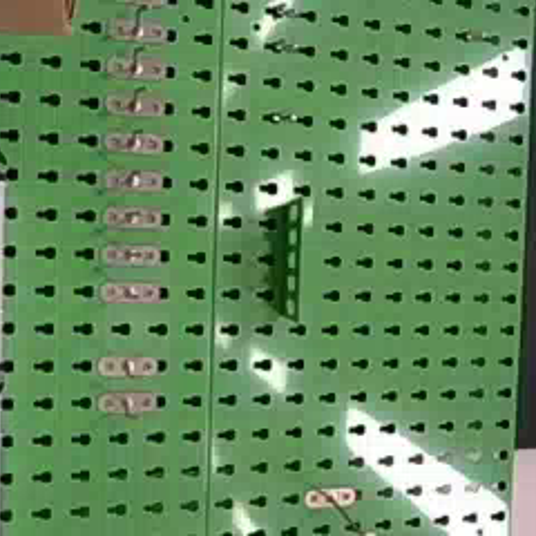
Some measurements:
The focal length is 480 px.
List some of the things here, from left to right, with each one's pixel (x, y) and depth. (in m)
1. metal mounting clip: [108, 403], 0.715 m
2. metal mounting clip: [108, 367], 0.713 m
3. metal mounting clip: [110, 293], 0.710 m
4. metal mounting clip: [115, 217], 0.709 m
5. metal mounting clip: [115, 255], 0.711 m
6. metal mounting clip: [117, 179], 0.713 m
7. metal mounting clip: [135, 68], 0.714 m
8. metal mounting clip: [137, 30], 0.714 m
9. metal mounting clip: [137, 103], 0.716 m
10. metal mounting clip: [139, 141], 0.718 m
11. green bracket: [284, 224], 0.740 m
12. metal mounting clip: [338, 496], 0.787 m

